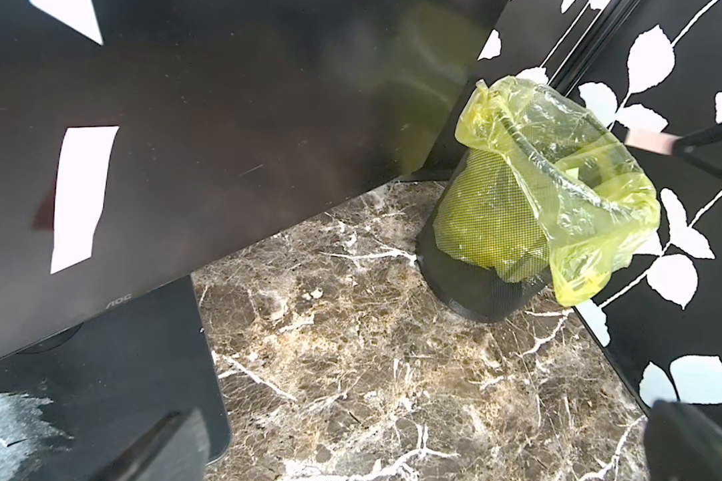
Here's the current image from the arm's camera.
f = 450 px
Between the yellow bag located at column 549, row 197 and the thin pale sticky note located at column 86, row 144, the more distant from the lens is the yellow bag.
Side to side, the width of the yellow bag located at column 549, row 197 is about 23.3 centimeters.
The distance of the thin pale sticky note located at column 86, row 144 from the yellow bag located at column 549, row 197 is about 42.1 centimeters.
